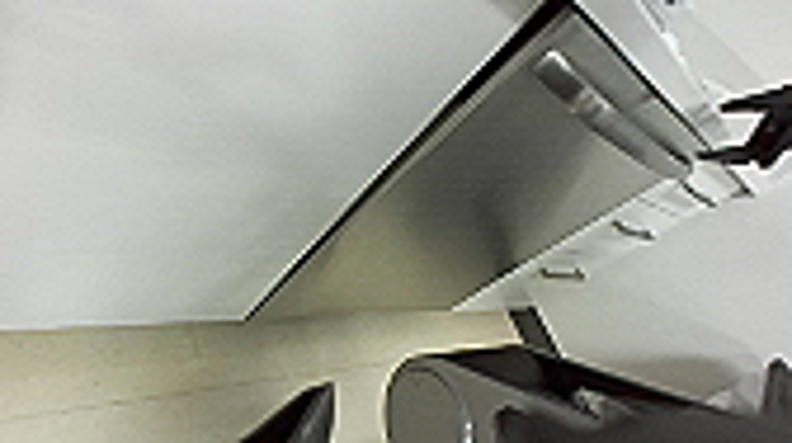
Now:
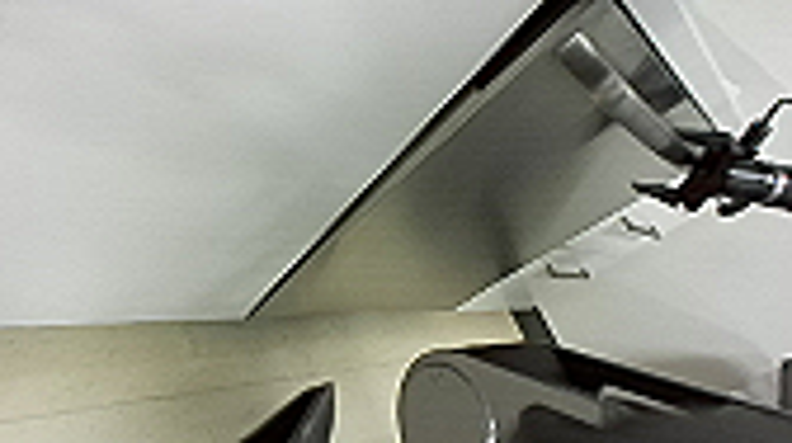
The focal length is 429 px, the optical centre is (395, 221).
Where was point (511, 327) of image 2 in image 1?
[507, 326]
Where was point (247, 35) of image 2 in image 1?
[238, 58]
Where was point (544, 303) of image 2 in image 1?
[540, 303]
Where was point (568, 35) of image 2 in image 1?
[541, 53]
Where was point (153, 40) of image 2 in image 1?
[151, 64]
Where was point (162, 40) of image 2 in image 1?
[160, 64]
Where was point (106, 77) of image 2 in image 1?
[108, 98]
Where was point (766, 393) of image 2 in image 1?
[751, 392]
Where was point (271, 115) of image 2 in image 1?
[263, 129]
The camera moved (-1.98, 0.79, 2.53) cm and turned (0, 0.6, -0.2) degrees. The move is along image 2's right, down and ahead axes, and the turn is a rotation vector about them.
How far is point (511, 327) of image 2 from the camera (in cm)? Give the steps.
In image 1: (507, 326)
Lens distortion: small
Corrected for the turn = (507, 326) rotated by (0, -0.6, 0.2) degrees = (502, 326)
Parallax in x = 502 - 511 = -9 px, too small to triangulate
Depth ≈ 154.9 cm
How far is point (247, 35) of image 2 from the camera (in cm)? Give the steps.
In image 1: (238, 58)
Lens distortion: small
Corrected for the turn = (238, 58) rotated by (0, -0.6, 0.2) degrees = (233, 57)
Parallax in y = 57 - 35 = 22 px
Pixels from centre = 57 - 221 = -164 px
Depth = (focal length · move down - pixels from centre · move ahead) / parallax = (429 · 0.79 - (-164) · 2.53) / 22 = (338.91 - (-414.92)) / 22 = 753.83 / 22 = 34.3 cm
